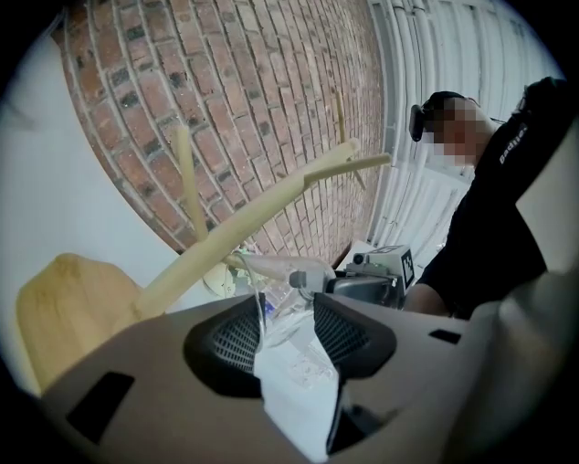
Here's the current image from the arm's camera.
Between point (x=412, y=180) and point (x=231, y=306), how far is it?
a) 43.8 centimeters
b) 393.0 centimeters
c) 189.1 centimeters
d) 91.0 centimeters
c) 189.1 centimeters

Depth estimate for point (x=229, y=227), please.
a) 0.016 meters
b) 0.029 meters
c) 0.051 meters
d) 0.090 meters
d) 0.090 meters

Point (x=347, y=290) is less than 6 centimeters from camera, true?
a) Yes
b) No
b) No

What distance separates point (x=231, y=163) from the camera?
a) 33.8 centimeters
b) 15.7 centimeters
a) 33.8 centimeters

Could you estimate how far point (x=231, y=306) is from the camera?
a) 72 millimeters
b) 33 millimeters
a) 72 millimeters

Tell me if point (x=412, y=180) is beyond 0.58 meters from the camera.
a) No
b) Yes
b) Yes

